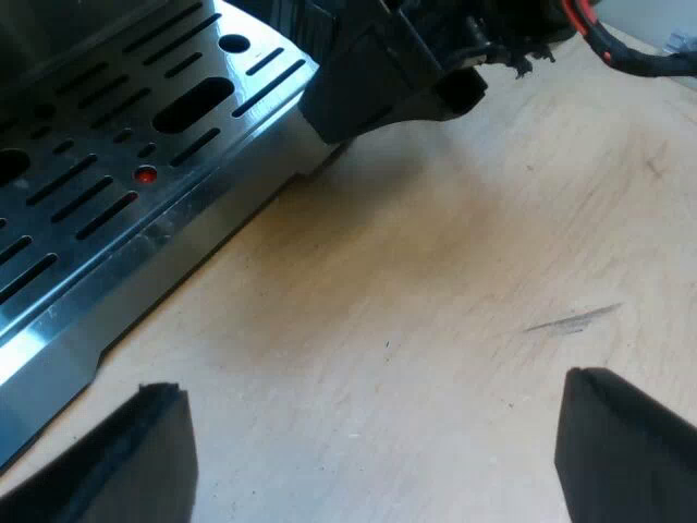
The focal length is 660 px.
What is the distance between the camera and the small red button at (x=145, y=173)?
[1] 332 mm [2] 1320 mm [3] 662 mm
1
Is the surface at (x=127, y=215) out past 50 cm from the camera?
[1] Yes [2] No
2
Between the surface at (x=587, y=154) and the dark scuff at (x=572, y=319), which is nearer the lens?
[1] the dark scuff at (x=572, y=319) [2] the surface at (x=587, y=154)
1
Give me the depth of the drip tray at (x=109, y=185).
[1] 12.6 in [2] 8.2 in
1
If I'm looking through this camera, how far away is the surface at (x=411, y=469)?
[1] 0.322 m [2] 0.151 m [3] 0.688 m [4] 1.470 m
1
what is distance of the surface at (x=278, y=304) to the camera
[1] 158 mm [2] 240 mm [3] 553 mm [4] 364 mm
4
